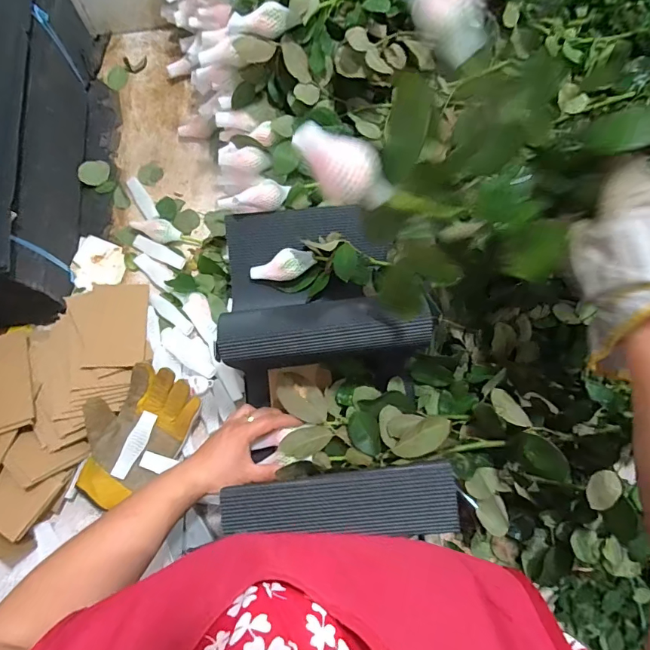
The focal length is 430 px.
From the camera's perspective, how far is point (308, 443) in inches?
19.11

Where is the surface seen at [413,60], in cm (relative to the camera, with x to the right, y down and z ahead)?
(11.0, -33.1, 58.5)

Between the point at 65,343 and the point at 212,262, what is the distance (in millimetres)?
243

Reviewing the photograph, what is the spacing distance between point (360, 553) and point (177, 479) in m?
0.240

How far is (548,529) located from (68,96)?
0.968 metres

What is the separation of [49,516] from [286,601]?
1.597 ft

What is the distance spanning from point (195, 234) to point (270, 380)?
300 millimetres

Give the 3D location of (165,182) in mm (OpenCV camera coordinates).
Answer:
(-272, -239, 744)

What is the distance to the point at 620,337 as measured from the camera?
0.344 meters

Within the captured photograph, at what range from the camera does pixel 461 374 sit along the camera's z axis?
1.840 feet

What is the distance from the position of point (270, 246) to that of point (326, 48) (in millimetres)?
241

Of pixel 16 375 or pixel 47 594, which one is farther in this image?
pixel 16 375

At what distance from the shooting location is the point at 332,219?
55.9cm

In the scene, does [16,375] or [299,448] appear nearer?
[299,448]

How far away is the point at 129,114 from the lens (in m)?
0.795

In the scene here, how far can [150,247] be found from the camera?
0.690m

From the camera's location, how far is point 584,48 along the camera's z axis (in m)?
0.623

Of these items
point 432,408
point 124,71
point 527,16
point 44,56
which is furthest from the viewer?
point 124,71

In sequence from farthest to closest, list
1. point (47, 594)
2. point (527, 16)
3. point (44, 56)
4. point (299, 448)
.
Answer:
point (44, 56) > point (527, 16) > point (299, 448) > point (47, 594)

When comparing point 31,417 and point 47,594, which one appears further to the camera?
point 31,417

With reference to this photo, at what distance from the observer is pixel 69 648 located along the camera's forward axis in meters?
0.214

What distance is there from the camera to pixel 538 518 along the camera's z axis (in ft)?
1.797

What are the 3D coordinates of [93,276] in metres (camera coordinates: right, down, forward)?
(-0.361, -0.074, 0.665)
